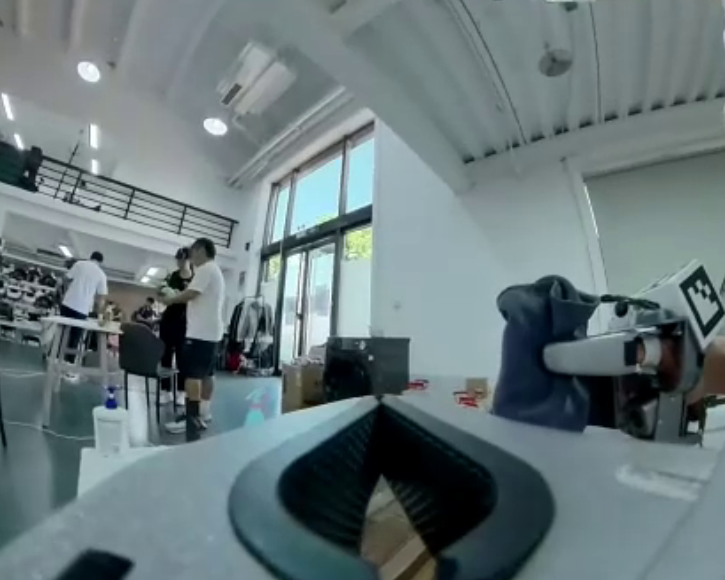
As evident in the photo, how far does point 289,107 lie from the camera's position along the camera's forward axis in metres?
4.763

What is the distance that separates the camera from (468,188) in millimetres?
2629

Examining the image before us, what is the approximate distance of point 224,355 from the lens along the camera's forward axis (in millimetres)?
5178

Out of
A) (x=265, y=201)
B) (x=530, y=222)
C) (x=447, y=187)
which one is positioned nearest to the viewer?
(x=530, y=222)

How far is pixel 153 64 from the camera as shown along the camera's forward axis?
12.317 ft

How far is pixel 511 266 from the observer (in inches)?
89.15

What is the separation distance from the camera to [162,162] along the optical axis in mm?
5116

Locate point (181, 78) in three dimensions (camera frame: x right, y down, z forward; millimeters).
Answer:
(-4062, -4573, 4229)

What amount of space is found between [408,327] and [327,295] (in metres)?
1.806

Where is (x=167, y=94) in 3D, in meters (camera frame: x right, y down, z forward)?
(-4.683, -4.516, 4.572)

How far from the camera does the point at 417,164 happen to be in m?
3.129

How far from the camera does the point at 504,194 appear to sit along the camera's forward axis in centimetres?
236.1

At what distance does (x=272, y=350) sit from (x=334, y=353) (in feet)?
9.709

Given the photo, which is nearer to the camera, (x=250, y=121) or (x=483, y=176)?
(x=483, y=176)

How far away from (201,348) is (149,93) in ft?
22.663

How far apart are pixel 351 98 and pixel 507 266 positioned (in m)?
3.902

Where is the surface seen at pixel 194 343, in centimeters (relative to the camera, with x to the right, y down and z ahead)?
(-146.5, 48.1, 211.6)

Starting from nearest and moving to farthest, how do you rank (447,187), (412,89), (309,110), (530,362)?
(530,362) < (412,89) < (447,187) < (309,110)

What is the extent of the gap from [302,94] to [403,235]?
12.559 feet

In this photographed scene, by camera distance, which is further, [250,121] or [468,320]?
[250,121]

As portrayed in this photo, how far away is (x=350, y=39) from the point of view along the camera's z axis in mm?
1201

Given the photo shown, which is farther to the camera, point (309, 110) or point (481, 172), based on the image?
point (309, 110)

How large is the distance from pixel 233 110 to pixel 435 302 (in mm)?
5833
